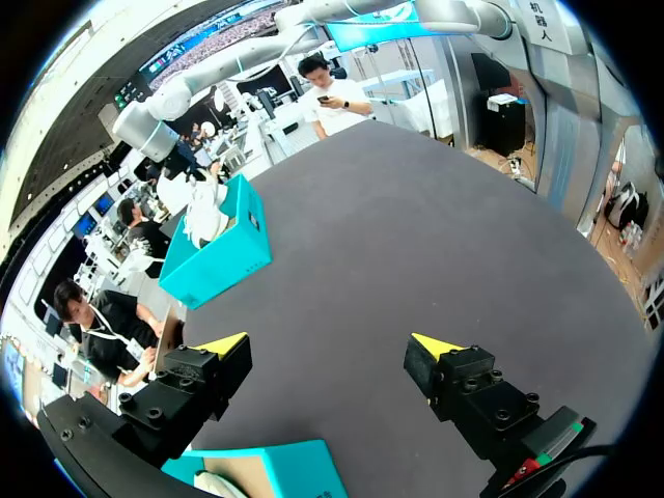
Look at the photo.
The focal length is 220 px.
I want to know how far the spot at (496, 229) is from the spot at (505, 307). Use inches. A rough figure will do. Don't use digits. Seven inches.
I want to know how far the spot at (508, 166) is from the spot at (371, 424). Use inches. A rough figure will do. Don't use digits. Eighty-six inches.
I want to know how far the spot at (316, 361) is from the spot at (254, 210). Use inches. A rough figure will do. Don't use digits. Eighteen inches.
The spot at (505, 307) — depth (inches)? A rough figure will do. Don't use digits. Ten inches.
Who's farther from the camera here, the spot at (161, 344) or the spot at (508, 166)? The spot at (508, 166).
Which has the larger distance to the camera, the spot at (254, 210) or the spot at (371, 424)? The spot at (254, 210).
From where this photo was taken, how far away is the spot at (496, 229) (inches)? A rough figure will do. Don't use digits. Fourteen inches.
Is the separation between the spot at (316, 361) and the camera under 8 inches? Nope.
